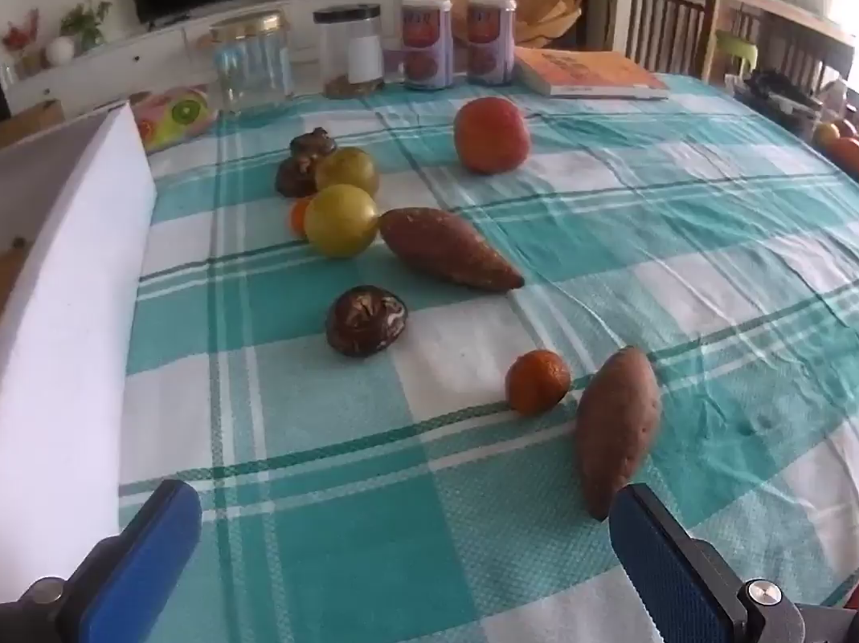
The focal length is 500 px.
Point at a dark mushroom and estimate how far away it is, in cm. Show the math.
Position in the image: (366, 320)
Edge pixels: (330, 308), (399, 336)
Size in pixels = sqrt((399 - 330)^2 + (336 - 308)^2) = 74 px
True size ≈ 4.0 cm
Distance from the camera = focal length * true size / size in pixels = 500 * 4.0 / 74 = 27.0 cm
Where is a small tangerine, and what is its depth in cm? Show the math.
Position in the image: (537, 380)
Edge pixels: (510, 408), (561, 357)
Size in pixels = sqrt((561 - 510)^2 + (408 - 357)^2) = 72 px
True size ≈ 3.4 cm
Distance from the camera = focal length * true size / size in pixels = 500 * 3.4 / 72 = 23.6 cm
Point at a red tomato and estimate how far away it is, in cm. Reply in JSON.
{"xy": [491, 134], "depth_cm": 37.4}
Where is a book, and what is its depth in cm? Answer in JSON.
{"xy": [590, 74], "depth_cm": 57.2}
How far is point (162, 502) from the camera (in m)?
0.095
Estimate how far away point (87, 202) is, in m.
0.246
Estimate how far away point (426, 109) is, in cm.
52.6
